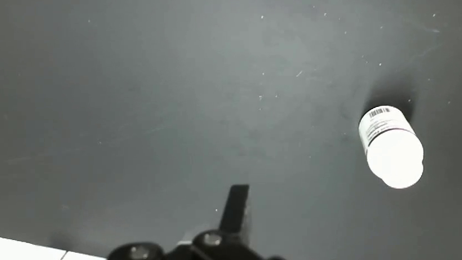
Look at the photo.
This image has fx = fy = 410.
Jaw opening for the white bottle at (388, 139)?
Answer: That'd be about 5.5 centimeters.
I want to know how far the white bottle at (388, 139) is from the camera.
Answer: About 40.8 centimeters.
